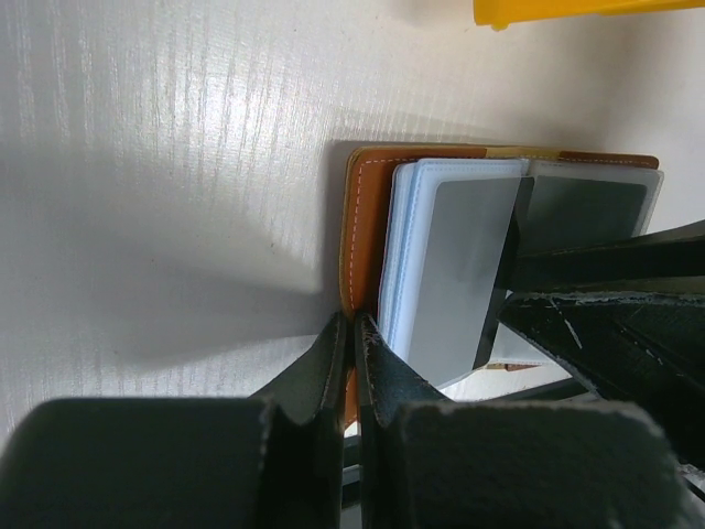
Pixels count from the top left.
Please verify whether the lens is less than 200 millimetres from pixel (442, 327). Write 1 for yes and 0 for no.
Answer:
1
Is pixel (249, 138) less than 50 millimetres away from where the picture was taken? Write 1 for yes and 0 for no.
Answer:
0
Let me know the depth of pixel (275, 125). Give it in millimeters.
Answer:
113 millimetres
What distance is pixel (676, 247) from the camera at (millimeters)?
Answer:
155 millimetres
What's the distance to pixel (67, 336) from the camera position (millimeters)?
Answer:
105 millimetres
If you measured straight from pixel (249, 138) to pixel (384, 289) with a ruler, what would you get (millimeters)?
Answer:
63 millimetres
